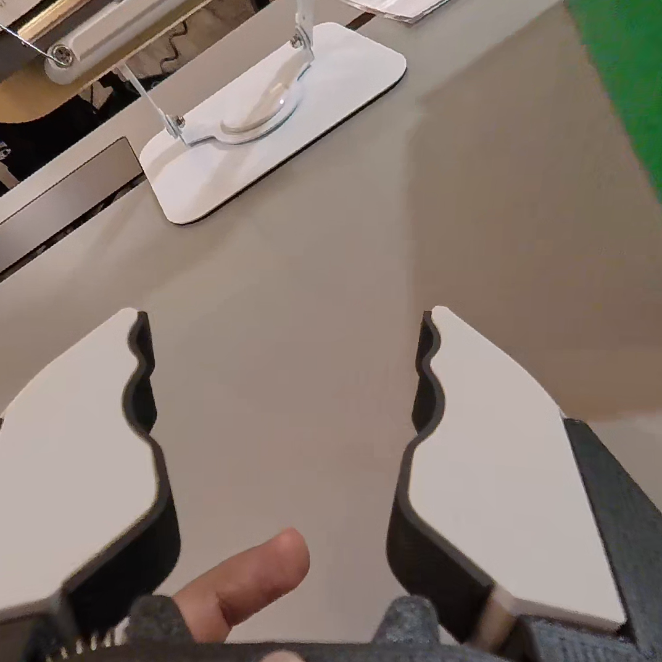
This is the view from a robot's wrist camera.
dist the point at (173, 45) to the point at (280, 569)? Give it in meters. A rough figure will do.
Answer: 3.10 m
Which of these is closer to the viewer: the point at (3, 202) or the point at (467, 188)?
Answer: the point at (467, 188)
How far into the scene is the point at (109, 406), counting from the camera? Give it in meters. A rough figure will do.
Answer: 0.09 m
